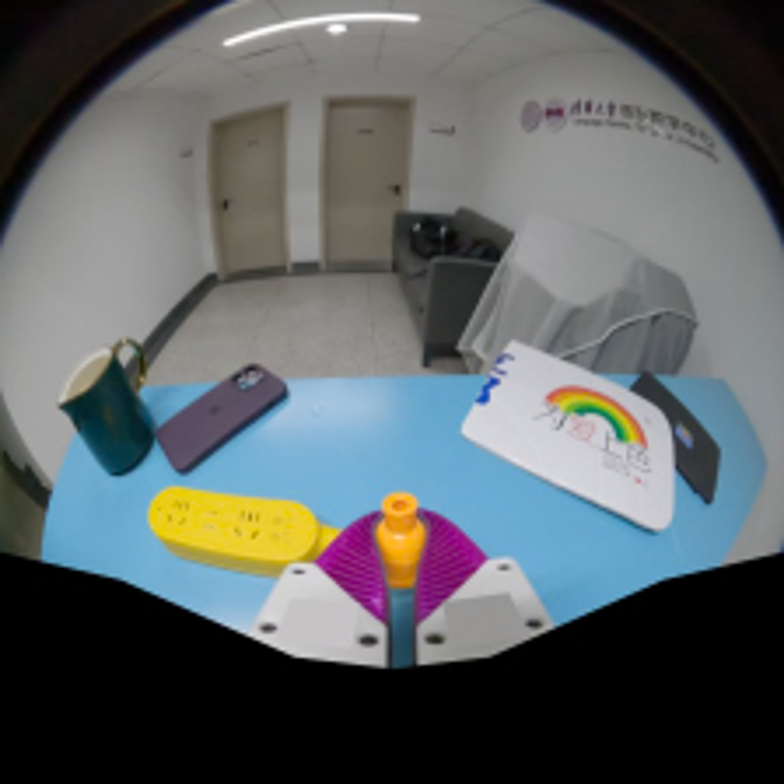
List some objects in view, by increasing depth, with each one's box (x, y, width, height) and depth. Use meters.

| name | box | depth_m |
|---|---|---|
| yellow power strip | [147, 486, 193, 92] | 0.183 |
| purple smartphone | [158, 364, 129, 108] | 0.280 |
| white rainbow board | [462, 340, 214, 192] | 0.312 |
| gray sofa | [392, 206, 122, 162] | 1.548 |
| beige door | [214, 108, 73, 168] | 2.165 |
| black bag | [410, 217, 48, 42] | 2.262 |
| beige door | [322, 98, 91, 172] | 2.348 |

